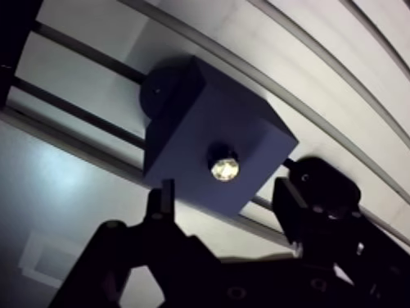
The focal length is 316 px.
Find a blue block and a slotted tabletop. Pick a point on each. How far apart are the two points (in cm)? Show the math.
Blue block: at (201, 123), depth ~ 18.2 cm
Slotted tabletop: at (54, 188), depth ~ 27.4 cm
Gap in the image plane ~ 13.3 cm
Depth gap = 27.4 - 18.2 = 9.2 cm
Straight-line distance = sqrt(gap in the image plane**2 + depth gap**2) = sqrt(13.3**2 + 9.2**2) = 16.2 cm
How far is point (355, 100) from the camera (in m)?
0.252
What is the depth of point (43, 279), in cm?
34.9
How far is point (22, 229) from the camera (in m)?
0.300
